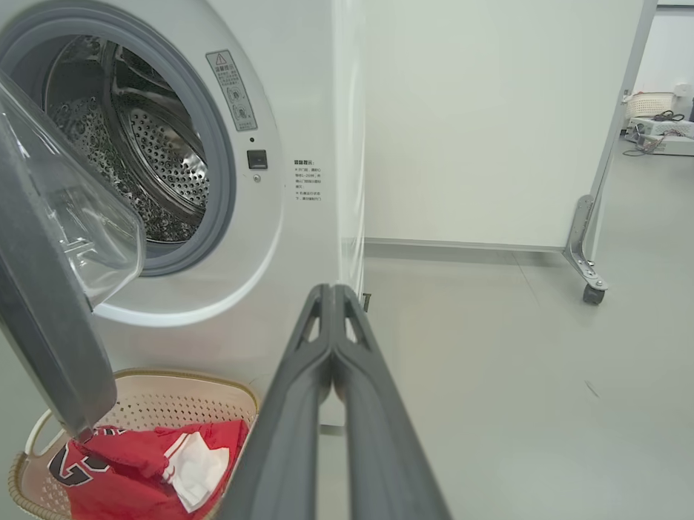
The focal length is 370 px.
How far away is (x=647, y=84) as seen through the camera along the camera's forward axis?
3.279 m

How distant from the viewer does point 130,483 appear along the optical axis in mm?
376

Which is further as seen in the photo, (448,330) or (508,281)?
(508,281)

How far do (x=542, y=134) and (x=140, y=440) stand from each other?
109.4cm

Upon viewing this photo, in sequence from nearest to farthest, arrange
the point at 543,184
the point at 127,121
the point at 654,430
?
1. the point at 654,430
2. the point at 127,121
3. the point at 543,184

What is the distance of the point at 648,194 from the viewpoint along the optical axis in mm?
1886

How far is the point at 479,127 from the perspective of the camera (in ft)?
3.296

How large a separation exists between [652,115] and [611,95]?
3.152 metres

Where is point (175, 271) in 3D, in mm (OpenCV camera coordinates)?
(-236, 16, 479)

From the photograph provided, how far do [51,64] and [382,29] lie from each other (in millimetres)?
727

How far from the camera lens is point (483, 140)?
3.341ft

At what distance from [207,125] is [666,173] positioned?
9.003ft

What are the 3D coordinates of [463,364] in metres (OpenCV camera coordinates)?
(0.241, 0.221, 0.770)

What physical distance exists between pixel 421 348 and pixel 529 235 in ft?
1.811

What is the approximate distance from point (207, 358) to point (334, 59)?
424 mm

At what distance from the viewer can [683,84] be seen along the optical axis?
3263 mm

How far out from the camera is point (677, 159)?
2.611 metres

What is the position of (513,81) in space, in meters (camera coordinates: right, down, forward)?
(0.396, -0.427, 0.951)

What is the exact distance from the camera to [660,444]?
58.8 cm

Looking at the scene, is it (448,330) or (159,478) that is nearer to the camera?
(159,478)

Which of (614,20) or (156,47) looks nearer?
(156,47)

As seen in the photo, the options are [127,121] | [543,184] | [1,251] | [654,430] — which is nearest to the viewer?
[1,251]

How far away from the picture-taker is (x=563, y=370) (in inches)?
29.59
